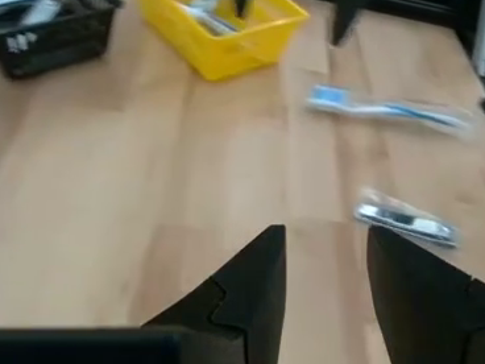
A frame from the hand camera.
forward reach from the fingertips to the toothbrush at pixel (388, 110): 31.4 cm
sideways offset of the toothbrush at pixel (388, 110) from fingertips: right: 8.3 cm
